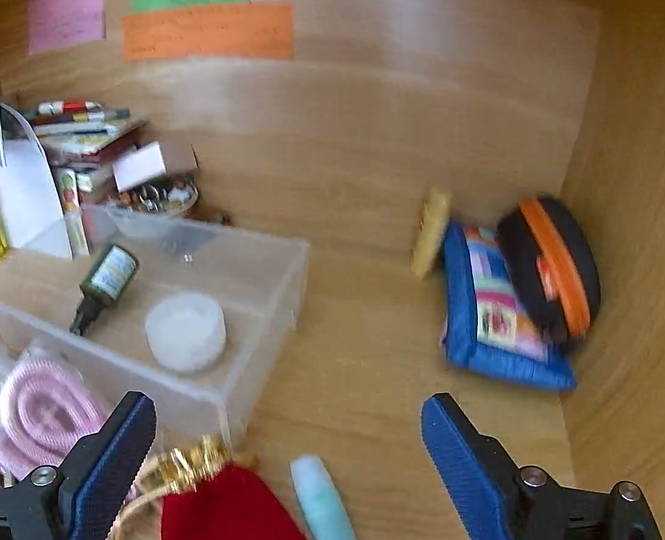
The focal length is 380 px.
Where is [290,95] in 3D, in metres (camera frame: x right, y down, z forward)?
(-0.041, -0.190, 0.378)

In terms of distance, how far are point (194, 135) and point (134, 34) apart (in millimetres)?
155

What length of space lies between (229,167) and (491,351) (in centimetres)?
34.8

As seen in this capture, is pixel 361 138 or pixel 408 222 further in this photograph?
pixel 408 222

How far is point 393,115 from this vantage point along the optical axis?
37.5 centimetres

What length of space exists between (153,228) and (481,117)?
0.352 metres

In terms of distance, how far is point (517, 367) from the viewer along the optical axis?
0.272m

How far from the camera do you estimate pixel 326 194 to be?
437mm

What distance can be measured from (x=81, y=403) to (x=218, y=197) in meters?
0.323

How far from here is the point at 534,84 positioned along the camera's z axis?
1.053ft

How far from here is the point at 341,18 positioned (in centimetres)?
32.2

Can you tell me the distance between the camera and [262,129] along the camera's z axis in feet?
1.322

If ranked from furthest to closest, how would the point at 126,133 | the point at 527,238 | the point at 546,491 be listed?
1. the point at 126,133
2. the point at 527,238
3. the point at 546,491

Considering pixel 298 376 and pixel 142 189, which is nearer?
pixel 298 376

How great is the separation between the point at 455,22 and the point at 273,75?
0.655 ft

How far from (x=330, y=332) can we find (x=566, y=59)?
37.9 centimetres

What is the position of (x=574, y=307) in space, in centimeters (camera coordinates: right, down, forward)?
(19.7, 2.6, 26.0)

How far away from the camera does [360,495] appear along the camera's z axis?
0.219 meters

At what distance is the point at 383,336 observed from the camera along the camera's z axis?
13.57 inches

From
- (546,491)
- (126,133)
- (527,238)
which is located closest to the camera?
(546,491)

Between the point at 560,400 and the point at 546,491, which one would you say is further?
the point at 560,400

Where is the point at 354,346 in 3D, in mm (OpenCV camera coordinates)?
(20, 67, 330)

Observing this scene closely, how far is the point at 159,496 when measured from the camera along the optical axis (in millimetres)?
167
